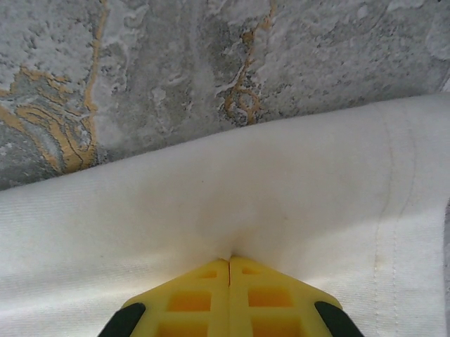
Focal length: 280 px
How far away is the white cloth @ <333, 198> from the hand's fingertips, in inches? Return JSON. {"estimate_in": 1.7}
